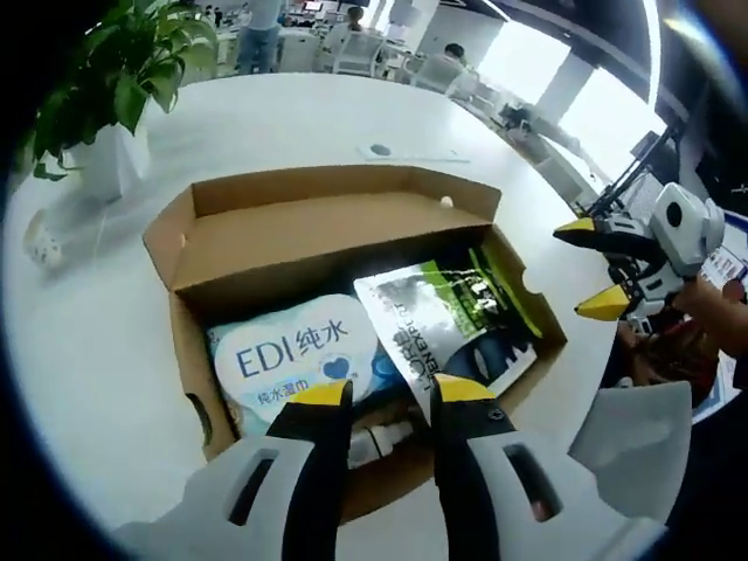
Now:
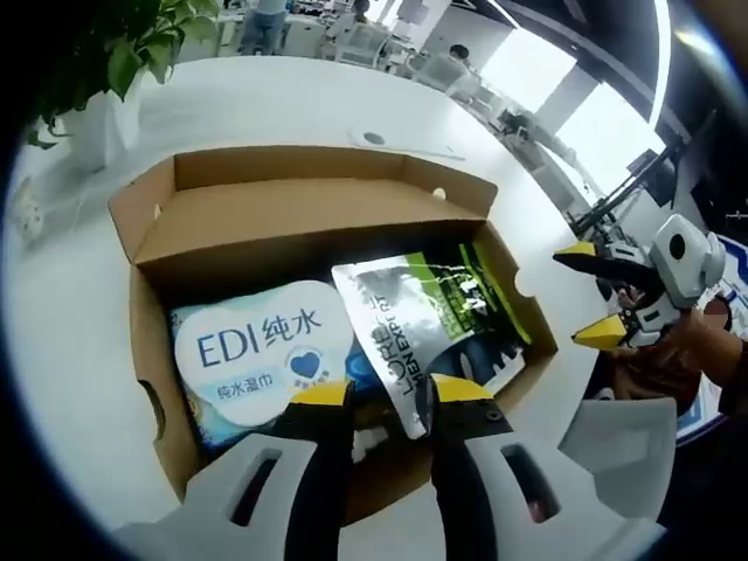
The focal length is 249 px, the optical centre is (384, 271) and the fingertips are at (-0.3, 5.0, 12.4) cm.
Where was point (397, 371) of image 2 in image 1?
[418, 369]
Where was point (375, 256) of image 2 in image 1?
[392, 267]
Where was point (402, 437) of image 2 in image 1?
[425, 430]
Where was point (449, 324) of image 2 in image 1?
[463, 324]
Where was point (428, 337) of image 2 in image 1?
[444, 337]
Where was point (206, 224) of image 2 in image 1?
[234, 250]
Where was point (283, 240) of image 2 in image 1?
[307, 260]
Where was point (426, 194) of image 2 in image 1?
[434, 203]
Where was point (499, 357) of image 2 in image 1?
[511, 351]
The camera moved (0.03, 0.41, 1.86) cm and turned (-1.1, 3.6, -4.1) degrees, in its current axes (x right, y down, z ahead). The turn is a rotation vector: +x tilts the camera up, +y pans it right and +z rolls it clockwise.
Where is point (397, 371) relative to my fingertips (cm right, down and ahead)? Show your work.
Match in image 1: (418, 369)
Lens distortion: small
Corrected for the turn = (418, 369) rotated by (1.1, -3.6, 4.1) degrees = (395, 365)
Disparity in y = 365 - 371 = -6 px, too small to triangulate
Depth ≈ 14.0 cm
Right of the camera ≈ 0.8 cm
Down from the camera ≈ 5.9 cm
From the fingertips = (right, down, depth) - fingertips = (0.8, 5.9, 14.0) - (-0.3, 5.0, 12.4) = (1.1, 0.9, 1.6) cm
Would the fingertips close on that exact spot? no
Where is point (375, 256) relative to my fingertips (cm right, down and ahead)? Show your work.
Match in image 1: (392, 267)
Lens distortion: small
Corrected for the turn = (392, 267) rotated by (1.1, -3.6, 4.1) degrees = (377, 262)
Disparity in y = 262 - 256 = 6 px, too small to triangulate
Depth ≈ 18.9 cm
Right of the camera = (x - centre x) * depth / focal length = (375 - 384) * 18.9 / 249 = -0.7 cm
Down from the camera = (y - centre y) * depth / focal length = (256 - 271) * 18.9 / 249 = -1.1 cm
From the fingertips = (right, down, depth) - fingertips = (-0.7, -1.1, 18.9) - (-0.3, 5.0, 12.4) = (-0.4, -6.1, 6.5) cm
Would the fingertips close on that exact spot? no
